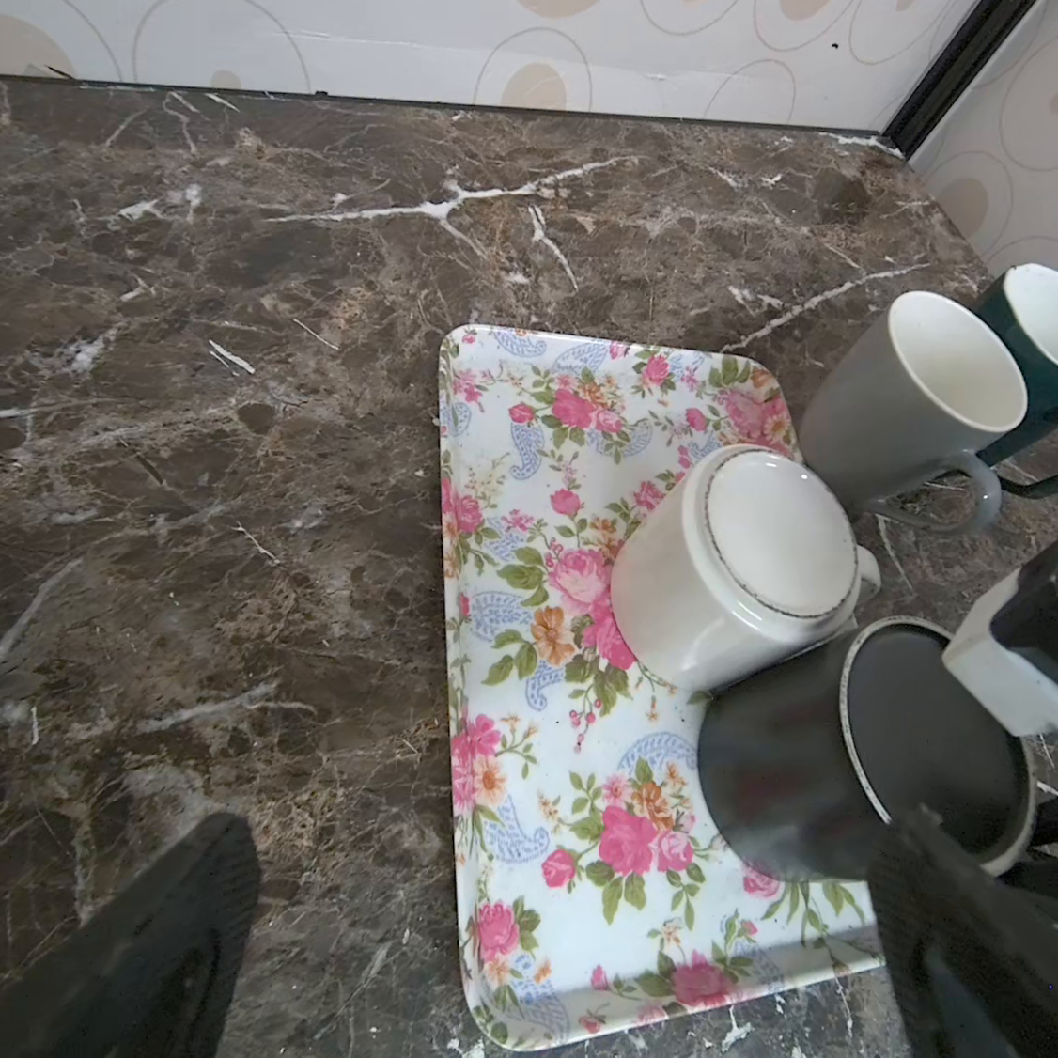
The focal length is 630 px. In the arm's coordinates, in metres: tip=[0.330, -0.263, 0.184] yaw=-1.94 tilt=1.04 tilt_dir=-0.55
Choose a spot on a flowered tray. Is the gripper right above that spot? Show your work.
Flowered tray: at (459, 614)
Spot straight below the gripper: (417, 892)
Offset right in the picture ≈ 0.007 m
Offset up in the picture ≈ 0.099 m
Picture right, in the arm's axes = (cos(yaw), sin(yaw)) = (cos(-1.94), sin(-1.94)) = (-0.361, -0.933)
Picture up, in the arm's axes = (-sin(yaw), cos(yaw)) = (0.933, -0.361)
Move = offset right * picture right + offset up * picture up = 0.007 * (-0.361, -0.933) + 0.099 * (0.933, -0.361) = (0.090, -0.042) m
Target = tip + move = (0.330, -0.263) + (0.090, -0.042) = (0.420, -0.305) m
Length of the move = sqrt(0.090^2 + (-0.042)^2) = 0.099 m
Lined up (within 0.02 m)? 0.099 >= 0.02, so no
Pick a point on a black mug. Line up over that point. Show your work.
Black mug: at (770, 788)
Spot straight below the gripper: (417, 892)
Offset right in the picture ≈ 0.123 m
Offset up in the picture ≈ 0.031 m
Picture right, in the arm's axes = (cos(yaw), sin(yaw)) = (cos(-1.94), sin(-1.94)) = (-0.361, -0.933)
Picture up, in the arm's axes = (-sin(yaw), cos(yaw)) = (0.933, -0.361)
Move = offset right * picture right + offset up * picture up = 0.123 * (-0.361, -0.933) + 0.031 * (0.933, -0.361) = (-0.015, -0.126) m
Target = tip + move = (0.330, -0.263) + (-0.015, -0.126) = (0.315, -0.389) m
Length of the move = sqrt((-0.015)^2 + (-0.126)^2) = 0.127 m
Lined up before moving (within 0.02 m)? 0.127 >= 0.02, so no
